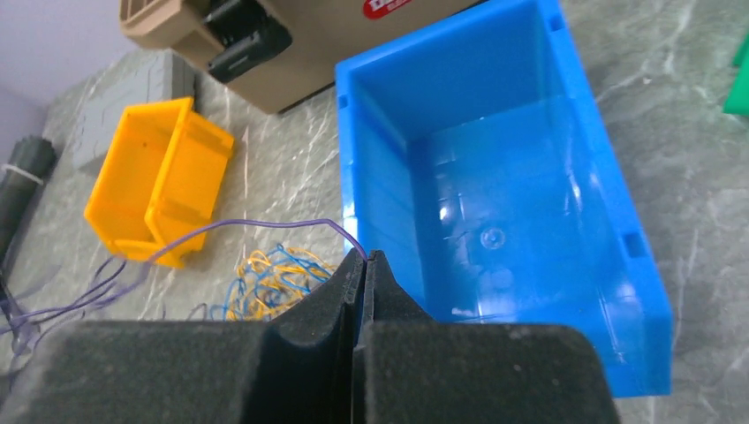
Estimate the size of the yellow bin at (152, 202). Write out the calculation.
True span ≈ 19.7 cm
Edge pixels: (131, 258), (193, 100)
Span in pixels = √((193 − 131)² + (258 − 100)²) = 170 px
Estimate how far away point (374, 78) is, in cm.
28.4
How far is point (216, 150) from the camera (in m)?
0.45
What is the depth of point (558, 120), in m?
0.27
